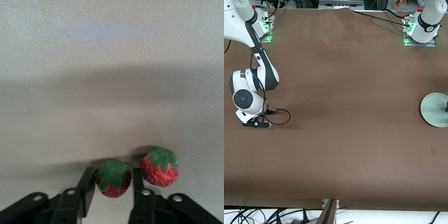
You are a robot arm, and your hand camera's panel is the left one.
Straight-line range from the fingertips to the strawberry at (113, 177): 0.8 in.
